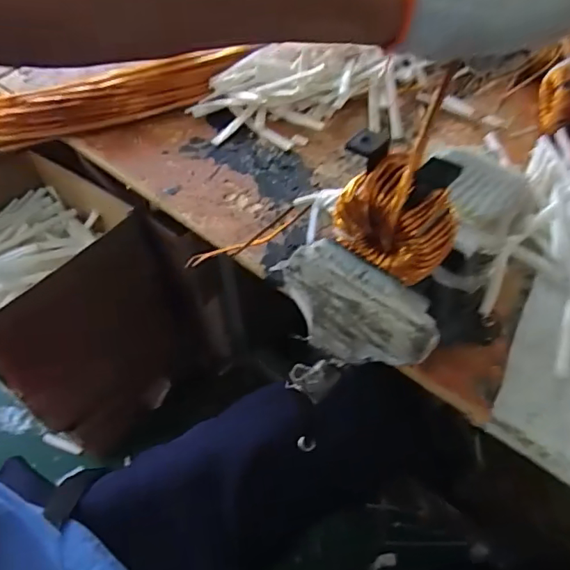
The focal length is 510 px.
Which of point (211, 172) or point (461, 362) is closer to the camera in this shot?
point (461, 362)

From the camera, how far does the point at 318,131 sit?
0.619 metres

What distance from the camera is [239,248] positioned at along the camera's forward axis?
1.635 ft

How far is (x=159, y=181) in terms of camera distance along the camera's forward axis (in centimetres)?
57.9

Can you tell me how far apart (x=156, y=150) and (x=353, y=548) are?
3.021ft

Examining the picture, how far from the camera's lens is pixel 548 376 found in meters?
0.412

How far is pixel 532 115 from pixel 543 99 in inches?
1.02

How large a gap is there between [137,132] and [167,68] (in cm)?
8.1

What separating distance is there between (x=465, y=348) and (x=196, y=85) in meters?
0.440

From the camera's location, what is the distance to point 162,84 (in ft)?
2.083

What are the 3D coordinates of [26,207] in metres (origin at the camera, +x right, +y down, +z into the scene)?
(-0.495, -0.139, 1.031)

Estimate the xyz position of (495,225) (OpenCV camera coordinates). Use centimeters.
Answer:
(15.7, -4.1, 38.0)

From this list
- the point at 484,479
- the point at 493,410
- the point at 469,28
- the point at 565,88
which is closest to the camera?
the point at 469,28

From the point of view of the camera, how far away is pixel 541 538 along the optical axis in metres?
0.958

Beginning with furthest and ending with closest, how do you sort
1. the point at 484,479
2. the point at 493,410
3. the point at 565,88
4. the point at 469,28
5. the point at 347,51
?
the point at 484,479, the point at 347,51, the point at 565,88, the point at 493,410, the point at 469,28

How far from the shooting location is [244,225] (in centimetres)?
53.7

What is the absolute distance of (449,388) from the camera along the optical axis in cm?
41.5

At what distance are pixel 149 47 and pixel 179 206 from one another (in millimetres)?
279

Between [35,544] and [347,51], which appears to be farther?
[347,51]

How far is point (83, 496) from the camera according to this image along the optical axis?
453 mm

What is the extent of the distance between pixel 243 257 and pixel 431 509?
0.878 m

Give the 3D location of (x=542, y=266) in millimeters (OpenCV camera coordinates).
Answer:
(248, -14, 487)

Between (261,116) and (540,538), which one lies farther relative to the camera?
(540,538)
